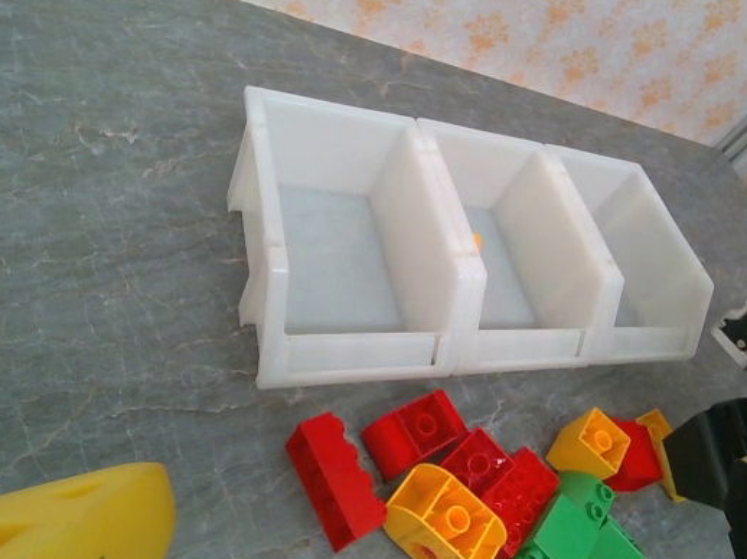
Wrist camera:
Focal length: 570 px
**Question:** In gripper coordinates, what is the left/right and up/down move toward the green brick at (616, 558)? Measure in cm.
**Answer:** 10.3 to the right; 22.5 down

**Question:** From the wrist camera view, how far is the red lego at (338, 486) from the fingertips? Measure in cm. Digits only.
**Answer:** 20.7

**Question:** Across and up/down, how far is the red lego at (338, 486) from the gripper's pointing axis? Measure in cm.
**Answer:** 5.3 to the left; 14.4 down

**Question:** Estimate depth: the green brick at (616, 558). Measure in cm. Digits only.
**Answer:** 33.7

